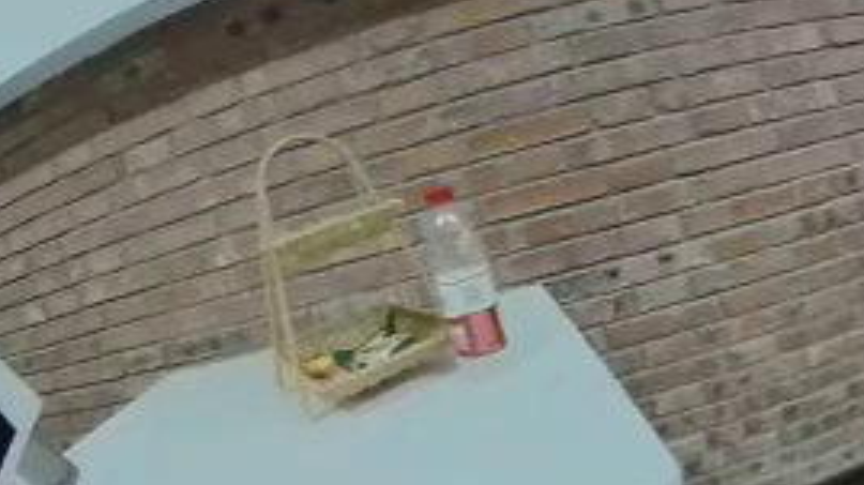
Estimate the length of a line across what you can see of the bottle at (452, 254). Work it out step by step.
Real size ≈ 19.2 cm
Edge pixels: (432, 189), (483, 354)
Size in the image = √((483 − 432)² + (354 − 189)²) = 173 px
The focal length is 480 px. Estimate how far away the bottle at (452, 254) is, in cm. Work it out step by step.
Distance from the camera = focal length × real size ÷ size in the image = 480 × 19.2 ÷ 173 = 53.3 cm
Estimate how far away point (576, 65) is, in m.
0.805
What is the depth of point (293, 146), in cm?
88.2
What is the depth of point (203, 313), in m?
0.968
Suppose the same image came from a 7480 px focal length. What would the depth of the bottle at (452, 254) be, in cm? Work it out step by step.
Distance from the camera = focal length × real size ÷ size in the image = 7480 × 19.2 ÷ 173 = 830.2 cm
